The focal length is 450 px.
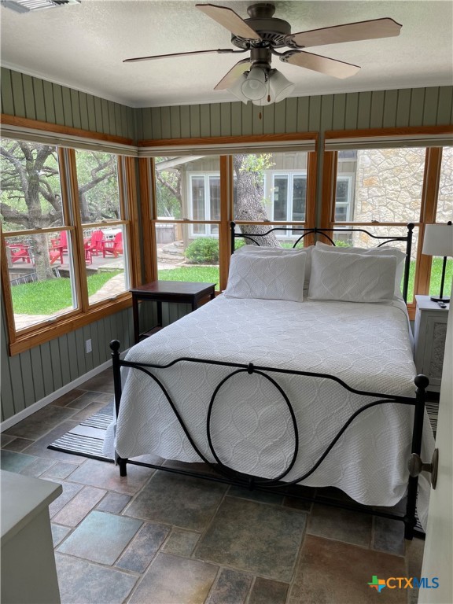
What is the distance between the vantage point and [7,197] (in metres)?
3.01

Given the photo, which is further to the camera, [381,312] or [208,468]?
[381,312]

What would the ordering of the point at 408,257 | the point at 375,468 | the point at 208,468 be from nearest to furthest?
the point at 375,468
the point at 208,468
the point at 408,257

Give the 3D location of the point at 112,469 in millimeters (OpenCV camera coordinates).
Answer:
(-660, 969, 2598)

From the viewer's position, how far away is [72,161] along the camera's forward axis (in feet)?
11.6

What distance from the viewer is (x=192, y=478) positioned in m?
2.50

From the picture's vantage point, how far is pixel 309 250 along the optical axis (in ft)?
12.2

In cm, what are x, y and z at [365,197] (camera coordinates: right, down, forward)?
(122, -91, 394)

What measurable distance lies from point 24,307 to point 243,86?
216 cm

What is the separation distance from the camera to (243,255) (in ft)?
12.0

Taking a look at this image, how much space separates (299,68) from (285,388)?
2.28 m

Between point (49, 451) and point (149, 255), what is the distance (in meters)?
2.37

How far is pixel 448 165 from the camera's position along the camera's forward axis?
371cm

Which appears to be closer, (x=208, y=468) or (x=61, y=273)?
(x=208, y=468)

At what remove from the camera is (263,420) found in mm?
2189

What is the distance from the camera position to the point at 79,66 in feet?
9.84

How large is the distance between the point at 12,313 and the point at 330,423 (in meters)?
2.21

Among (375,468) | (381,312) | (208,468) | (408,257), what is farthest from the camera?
(408,257)

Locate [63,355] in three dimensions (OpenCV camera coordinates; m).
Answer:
(-1.30, 0.43, 3.59)

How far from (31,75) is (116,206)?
4.59 ft

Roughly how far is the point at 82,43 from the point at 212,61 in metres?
0.85

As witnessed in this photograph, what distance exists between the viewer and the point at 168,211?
457 centimetres

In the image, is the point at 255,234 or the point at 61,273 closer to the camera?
the point at 61,273
